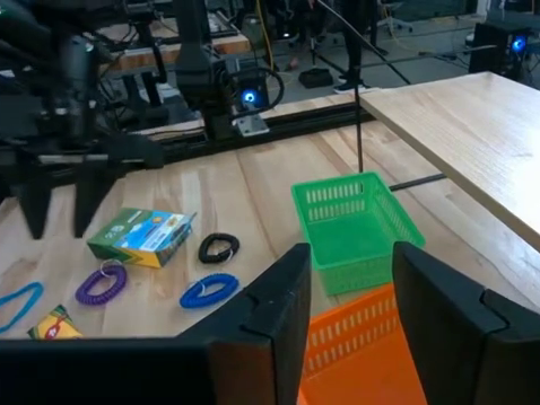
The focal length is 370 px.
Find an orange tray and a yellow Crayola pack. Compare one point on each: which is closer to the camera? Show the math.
Orange tray: pixel (357, 372), depth: about 30.7 cm
Yellow Crayola pack: pixel (139, 240), depth: about 43.5 cm
Depths: 30.7 < 43.5
Answer: orange tray
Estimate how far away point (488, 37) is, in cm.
325.3
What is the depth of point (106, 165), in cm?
35.6
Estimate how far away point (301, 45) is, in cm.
395.1
